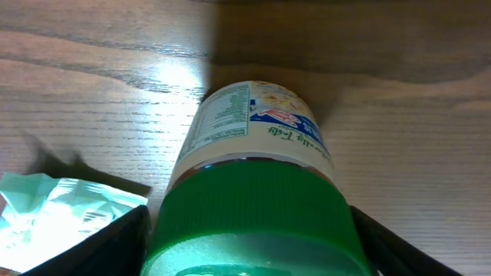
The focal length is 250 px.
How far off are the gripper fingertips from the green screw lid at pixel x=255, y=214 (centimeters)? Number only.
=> 4.0
